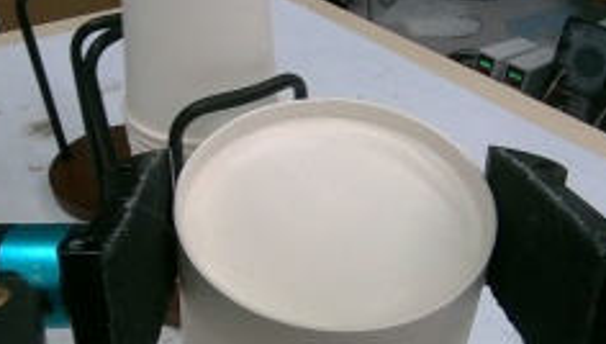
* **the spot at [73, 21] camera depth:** 64.3cm.
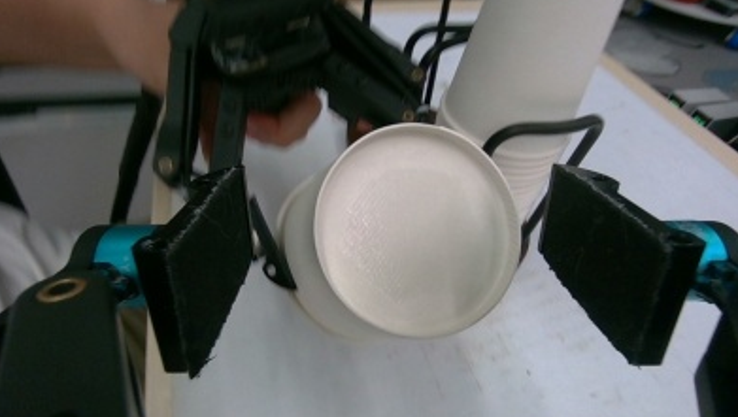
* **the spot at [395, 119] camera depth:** 17.9cm.
